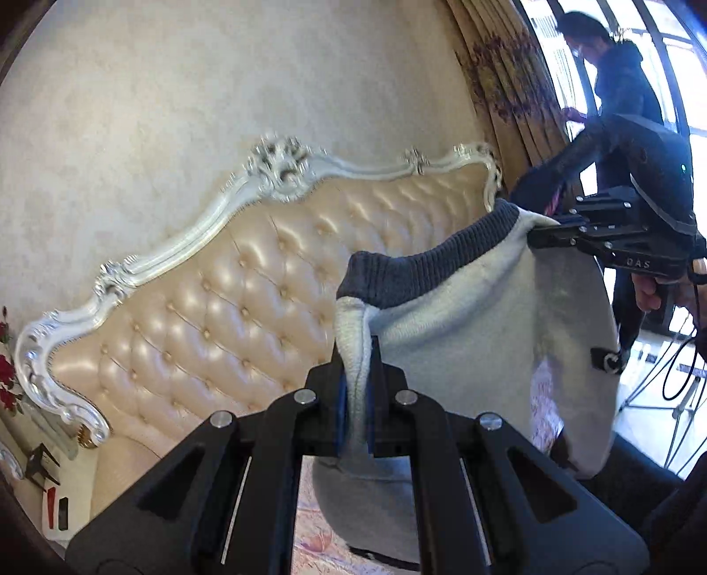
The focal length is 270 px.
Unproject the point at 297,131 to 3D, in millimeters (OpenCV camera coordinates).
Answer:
(-220, -558, 907)

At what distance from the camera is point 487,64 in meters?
0.891

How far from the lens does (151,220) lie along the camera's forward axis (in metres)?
0.693

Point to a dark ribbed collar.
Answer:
(424,270)

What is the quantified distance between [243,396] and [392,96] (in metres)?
1.331

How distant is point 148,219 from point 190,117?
0.372 m

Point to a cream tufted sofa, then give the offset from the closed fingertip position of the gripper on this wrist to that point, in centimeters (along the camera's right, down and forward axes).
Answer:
(248, 292), offset (-30.5, 0.5, 59.9)

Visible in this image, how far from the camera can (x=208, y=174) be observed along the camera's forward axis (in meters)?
0.774

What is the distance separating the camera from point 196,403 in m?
0.605

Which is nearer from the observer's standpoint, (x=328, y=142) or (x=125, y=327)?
(x=125, y=327)

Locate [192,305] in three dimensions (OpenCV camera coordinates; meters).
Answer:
(-0.450, 0.075, 0.649)

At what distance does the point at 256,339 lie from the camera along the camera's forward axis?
72.6 centimetres

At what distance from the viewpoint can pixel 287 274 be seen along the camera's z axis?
0.799m

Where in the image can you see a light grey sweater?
(477,327)

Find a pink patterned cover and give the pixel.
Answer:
(309, 535)

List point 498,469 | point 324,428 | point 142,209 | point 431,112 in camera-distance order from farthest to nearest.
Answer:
1. point 431,112
2. point 142,209
3. point 324,428
4. point 498,469

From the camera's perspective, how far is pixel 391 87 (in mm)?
1023

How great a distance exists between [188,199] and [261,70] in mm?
550

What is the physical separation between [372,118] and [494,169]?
711 millimetres

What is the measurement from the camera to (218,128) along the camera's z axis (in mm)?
745

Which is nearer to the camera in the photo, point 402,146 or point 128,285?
point 128,285
